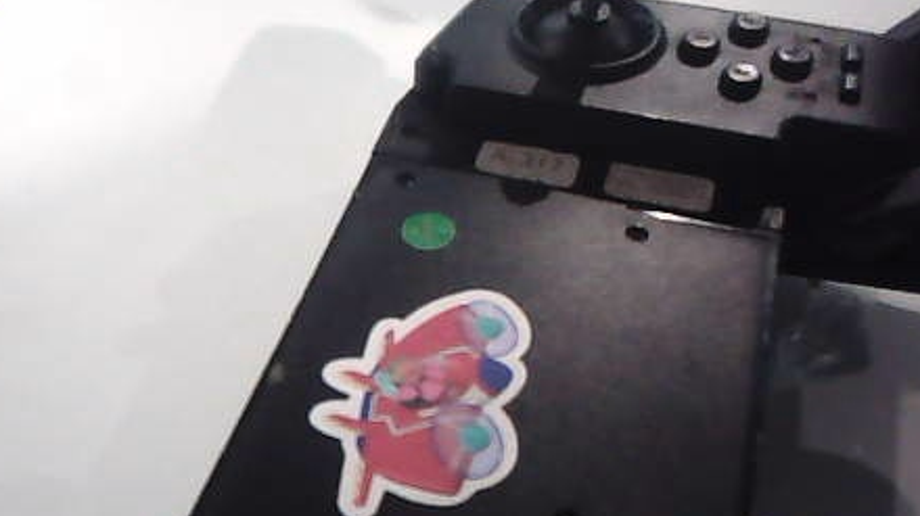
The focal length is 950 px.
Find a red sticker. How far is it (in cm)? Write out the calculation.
Position in the image: (423, 429)
Opposite edges: (336, 438), (524, 375)
Size in pixels = √((524 − 336)² + (438 − 375)²) = 198 px
True size ≈ 3.4 cm
Distance = focal length × true size / size in pixels = 950 × 3.4 / 198 = 16.3 cm
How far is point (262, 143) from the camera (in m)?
0.244
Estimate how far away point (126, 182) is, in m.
0.231
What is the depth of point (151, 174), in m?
0.234
